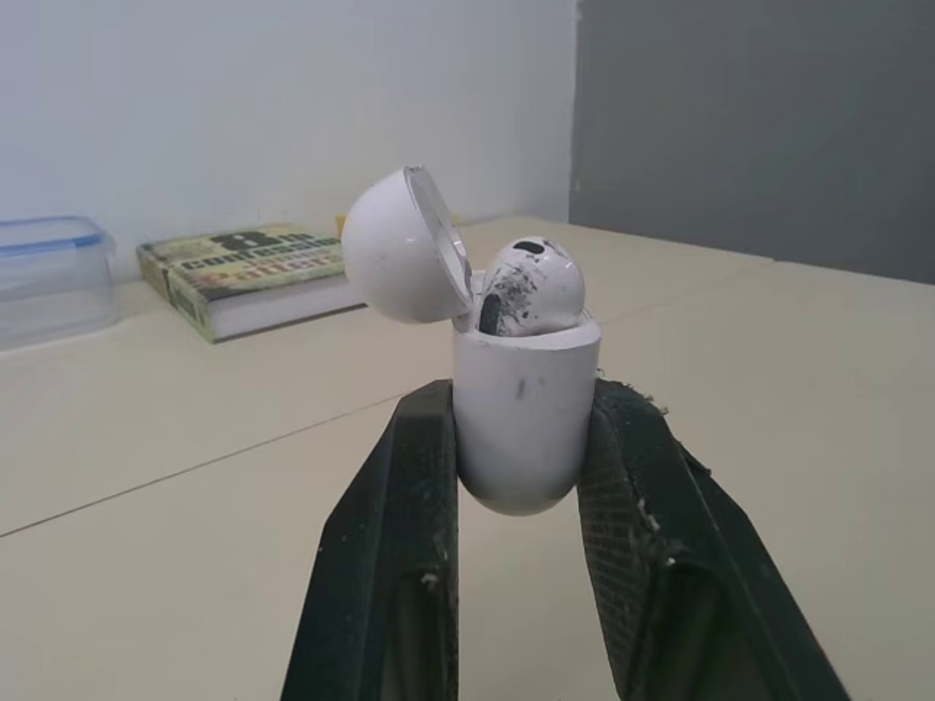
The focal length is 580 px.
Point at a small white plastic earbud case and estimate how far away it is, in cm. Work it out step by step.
Pixel: (523, 387)
Edges: (403, 169), (576, 477)
Size in the image = √((576 − 403)² + (477 − 169)²) = 353 px
Actual size ≈ 4.8 cm
Depth = focal length × actual size ÷ size in the image = 580 × 4.8 ÷ 353 = 7.9 cm
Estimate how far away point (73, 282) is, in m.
0.426
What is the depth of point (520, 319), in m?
0.074
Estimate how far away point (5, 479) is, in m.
0.262
